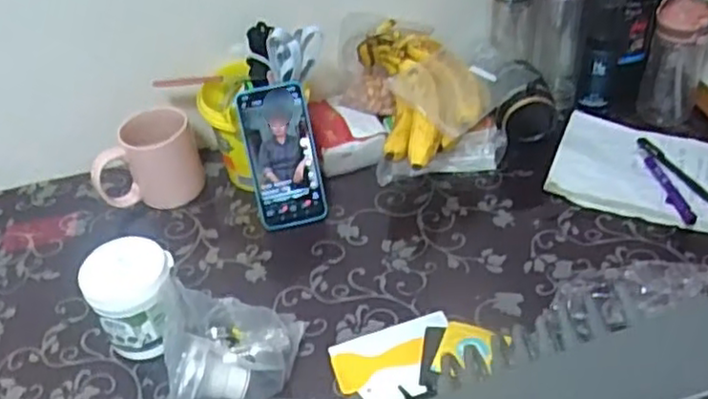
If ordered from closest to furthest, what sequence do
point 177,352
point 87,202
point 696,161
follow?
point 177,352
point 696,161
point 87,202

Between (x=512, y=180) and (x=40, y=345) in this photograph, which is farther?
(x=512, y=180)

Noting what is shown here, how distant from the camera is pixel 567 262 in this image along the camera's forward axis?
0.76 meters

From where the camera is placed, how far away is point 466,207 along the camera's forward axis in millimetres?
841

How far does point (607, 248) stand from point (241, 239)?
0.42 metres

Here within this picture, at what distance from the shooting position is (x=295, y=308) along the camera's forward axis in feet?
2.46

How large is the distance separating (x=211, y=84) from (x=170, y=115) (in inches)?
2.56

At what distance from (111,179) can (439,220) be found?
1.465 ft

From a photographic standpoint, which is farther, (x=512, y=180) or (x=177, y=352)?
(x=512, y=180)

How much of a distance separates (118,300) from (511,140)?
1.677 feet

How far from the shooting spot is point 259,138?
80.6cm

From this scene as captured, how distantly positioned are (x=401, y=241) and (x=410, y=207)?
0.06 m

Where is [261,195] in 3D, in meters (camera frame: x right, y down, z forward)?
(-0.109, -0.005, 0.823)

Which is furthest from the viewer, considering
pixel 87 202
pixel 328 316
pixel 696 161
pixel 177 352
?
pixel 87 202

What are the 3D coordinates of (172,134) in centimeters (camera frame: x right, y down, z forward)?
(-22.6, -8.1, 86.5)

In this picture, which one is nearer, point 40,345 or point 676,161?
point 40,345

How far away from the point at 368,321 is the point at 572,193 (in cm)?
29.1

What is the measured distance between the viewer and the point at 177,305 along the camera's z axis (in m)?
0.68

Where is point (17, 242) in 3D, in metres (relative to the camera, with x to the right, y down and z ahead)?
(-0.419, 0.054, 0.865)

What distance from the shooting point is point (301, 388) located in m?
0.68

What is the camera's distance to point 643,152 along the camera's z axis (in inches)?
33.57

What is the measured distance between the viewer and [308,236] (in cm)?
82.7

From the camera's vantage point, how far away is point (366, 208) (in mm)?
864
